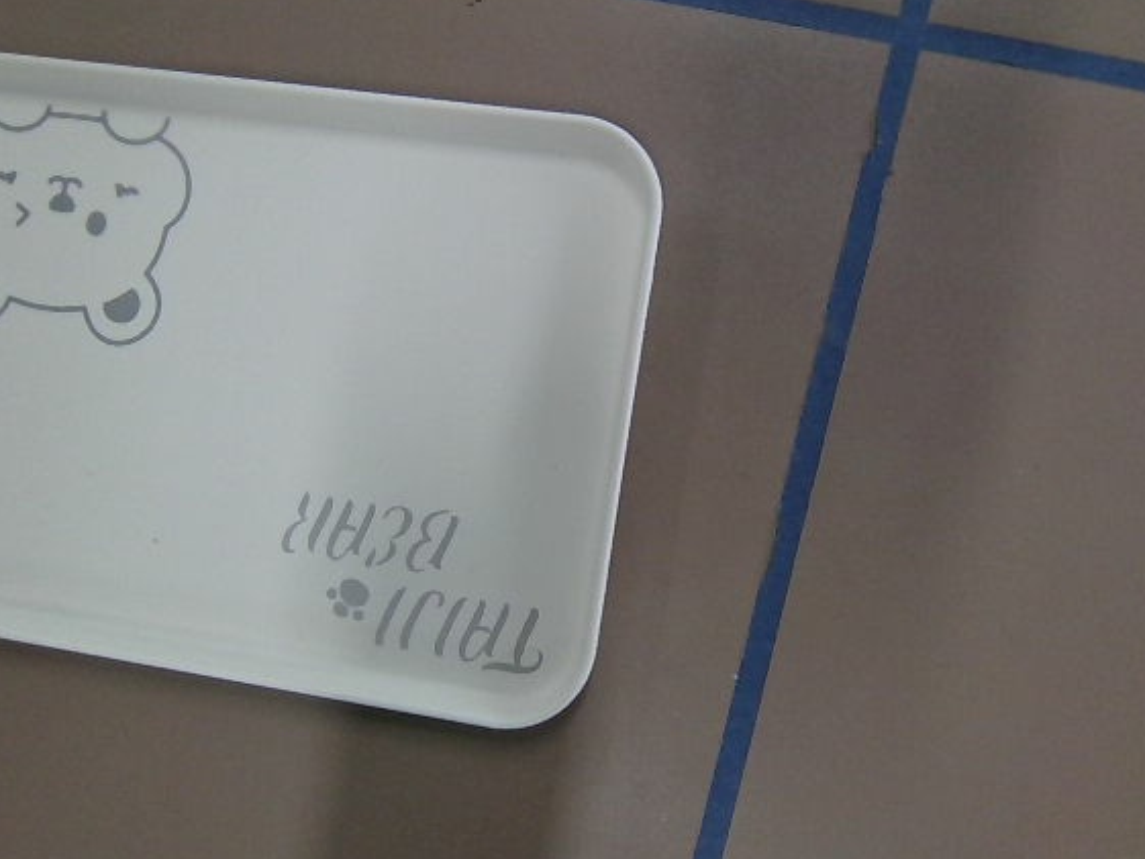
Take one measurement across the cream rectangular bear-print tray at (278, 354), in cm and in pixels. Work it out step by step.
Actual span ≈ 22.6 cm
Opposite edges: (231, 679), (295, 87)
Span in pixels = √((295 - 231)² + (679 - 87)²) = 595 px
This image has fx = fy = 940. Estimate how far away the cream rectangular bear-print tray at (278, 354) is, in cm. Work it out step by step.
Depth = focal length · actual span / span in pixels = 940 · 22.6 / 595 = 35.7 cm
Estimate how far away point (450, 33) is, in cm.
35.7
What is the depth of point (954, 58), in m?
0.34
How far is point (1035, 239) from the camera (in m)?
0.34
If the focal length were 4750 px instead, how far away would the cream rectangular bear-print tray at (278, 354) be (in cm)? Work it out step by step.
Depth = focal length · actual span / span in pixels = 4750 · 22.6 / 595 = 180.4 cm
